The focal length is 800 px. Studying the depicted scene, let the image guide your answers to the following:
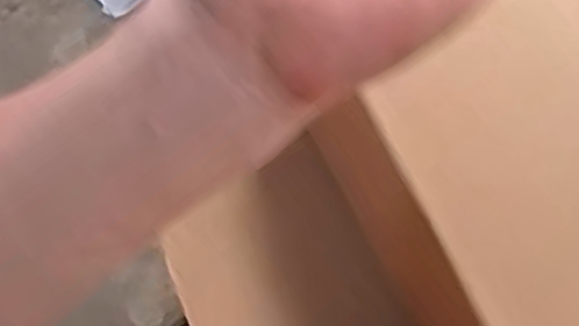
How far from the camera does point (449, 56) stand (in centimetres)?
43.7

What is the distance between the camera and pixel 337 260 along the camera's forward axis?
575 millimetres

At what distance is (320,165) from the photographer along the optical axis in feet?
1.889

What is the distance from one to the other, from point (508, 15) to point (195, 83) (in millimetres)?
245

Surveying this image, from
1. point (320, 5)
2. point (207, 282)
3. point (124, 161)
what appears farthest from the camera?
point (207, 282)

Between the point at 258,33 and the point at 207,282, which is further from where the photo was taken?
the point at 207,282

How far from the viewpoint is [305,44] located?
0.225 m

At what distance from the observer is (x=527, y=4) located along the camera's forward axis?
421 millimetres

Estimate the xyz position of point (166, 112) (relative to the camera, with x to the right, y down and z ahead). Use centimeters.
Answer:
(-3.6, -1.6, 24.6)

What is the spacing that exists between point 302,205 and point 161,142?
0.335 metres

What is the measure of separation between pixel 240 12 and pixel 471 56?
241 millimetres

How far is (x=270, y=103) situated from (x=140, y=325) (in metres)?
1.227

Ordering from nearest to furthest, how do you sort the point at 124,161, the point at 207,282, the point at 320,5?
the point at 320,5, the point at 124,161, the point at 207,282

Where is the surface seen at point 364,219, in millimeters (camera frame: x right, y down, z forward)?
(54, 40, 574)

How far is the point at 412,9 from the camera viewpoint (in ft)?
0.741

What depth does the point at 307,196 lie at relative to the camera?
57.9 cm

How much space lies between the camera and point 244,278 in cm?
57.8

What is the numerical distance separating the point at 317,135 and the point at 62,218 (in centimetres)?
31.4

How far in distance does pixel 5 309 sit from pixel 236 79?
129 mm

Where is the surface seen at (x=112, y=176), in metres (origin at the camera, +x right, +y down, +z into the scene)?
(-0.054, 0.004, 0.261)

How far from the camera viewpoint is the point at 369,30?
0.225m

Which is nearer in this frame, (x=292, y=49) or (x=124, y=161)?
(x=292, y=49)
